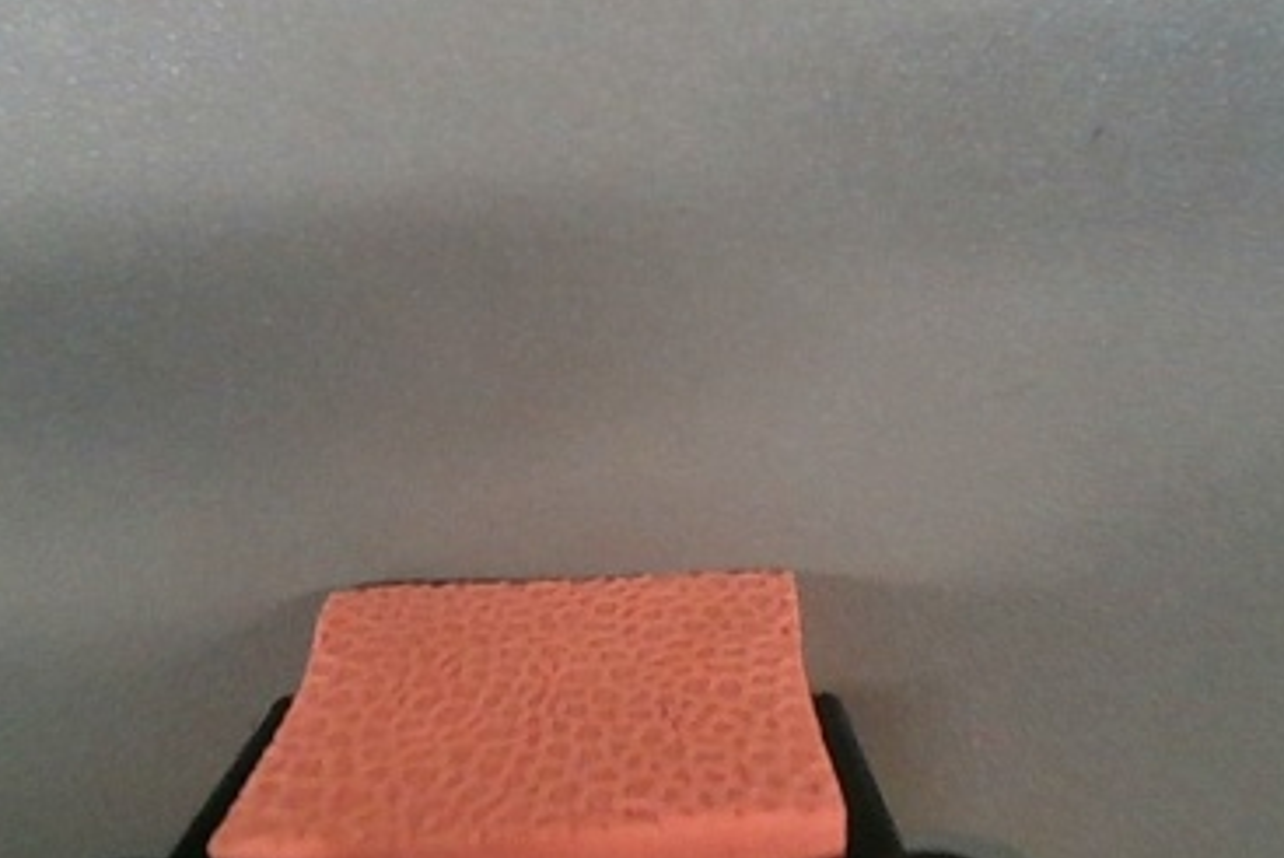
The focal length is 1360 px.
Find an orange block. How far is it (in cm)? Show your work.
Position in the image: (526, 852)
Endpoints: (218, 833), (841, 833)
Apparent size = 841 - 218 = 623 px
True size ~ 5.4 cm
Distance = focal length * true size / apparent size = 1360 * 5.4 / 623 = 11.8 cm
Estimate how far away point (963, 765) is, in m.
0.161
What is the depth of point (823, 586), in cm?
15.9
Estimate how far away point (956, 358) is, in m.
0.154
